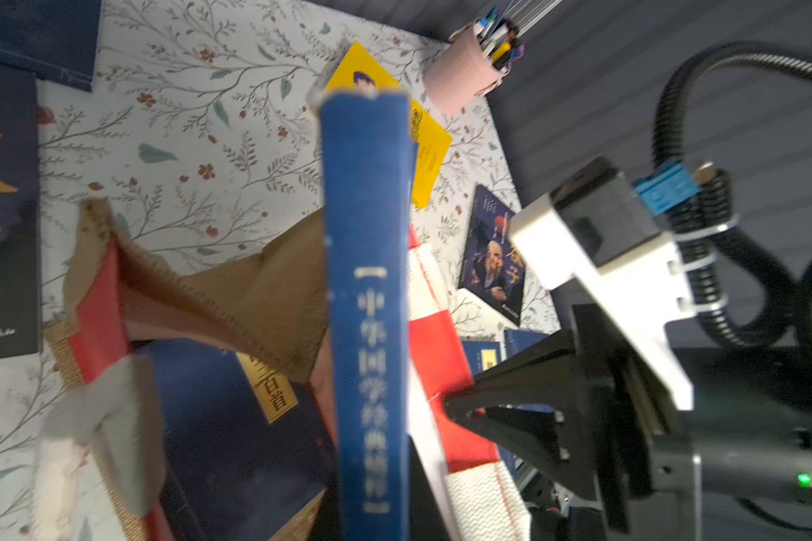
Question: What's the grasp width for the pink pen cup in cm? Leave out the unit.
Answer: 11.0

